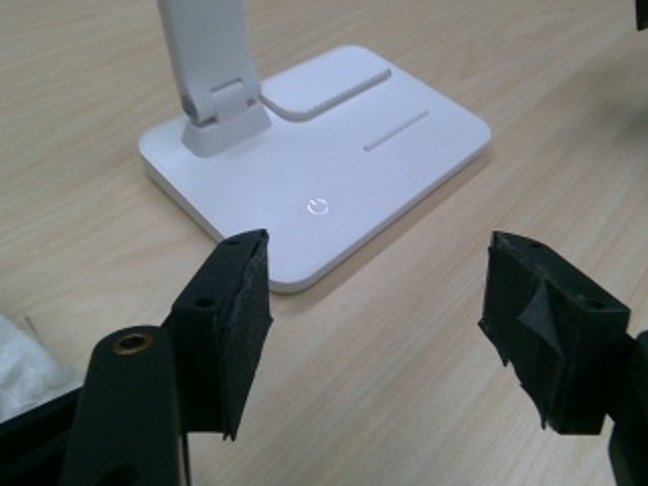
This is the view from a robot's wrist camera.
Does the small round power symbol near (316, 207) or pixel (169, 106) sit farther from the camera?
The farther one is pixel (169, 106).
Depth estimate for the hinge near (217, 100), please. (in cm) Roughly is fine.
About 21 cm from the camera.
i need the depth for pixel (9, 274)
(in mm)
Maybe 194 mm.
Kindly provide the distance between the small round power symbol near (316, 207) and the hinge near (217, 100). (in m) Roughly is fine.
I'd say 0.07 m.
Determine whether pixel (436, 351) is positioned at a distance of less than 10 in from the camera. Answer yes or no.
yes
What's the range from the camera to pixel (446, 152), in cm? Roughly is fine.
24 cm.
